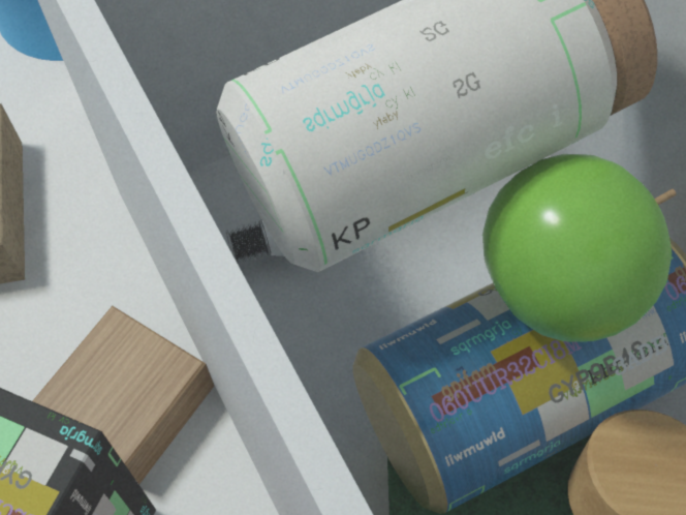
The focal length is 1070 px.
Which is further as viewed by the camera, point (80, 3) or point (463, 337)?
point (463, 337)

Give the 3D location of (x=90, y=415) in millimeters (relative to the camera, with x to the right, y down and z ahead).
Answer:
(-103, 64, 435)

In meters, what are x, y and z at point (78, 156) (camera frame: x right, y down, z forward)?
(-0.132, -0.050, 0.531)

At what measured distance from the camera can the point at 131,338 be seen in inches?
17.75

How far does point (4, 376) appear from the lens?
0.474 metres

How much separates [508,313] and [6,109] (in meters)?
0.304

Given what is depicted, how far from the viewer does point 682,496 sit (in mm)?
364

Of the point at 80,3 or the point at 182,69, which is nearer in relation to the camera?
the point at 80,3

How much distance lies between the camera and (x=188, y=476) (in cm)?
44.7

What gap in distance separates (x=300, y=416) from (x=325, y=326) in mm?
251

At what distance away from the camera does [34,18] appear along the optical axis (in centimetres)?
53.3

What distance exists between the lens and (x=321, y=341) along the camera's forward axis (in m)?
0.472

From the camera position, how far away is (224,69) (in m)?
0.472

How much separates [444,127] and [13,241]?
0.253 metres

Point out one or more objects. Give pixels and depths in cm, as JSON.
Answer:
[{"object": "can", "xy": [520, 385], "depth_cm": 36.5}, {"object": "jar", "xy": [437, 97], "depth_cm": 31.2}, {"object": "cylinder", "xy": [644, 485], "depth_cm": 36.5}, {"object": "block", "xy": [129, 388], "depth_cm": 44.0}]

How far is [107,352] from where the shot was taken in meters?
0.448

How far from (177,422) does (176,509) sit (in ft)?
0.116
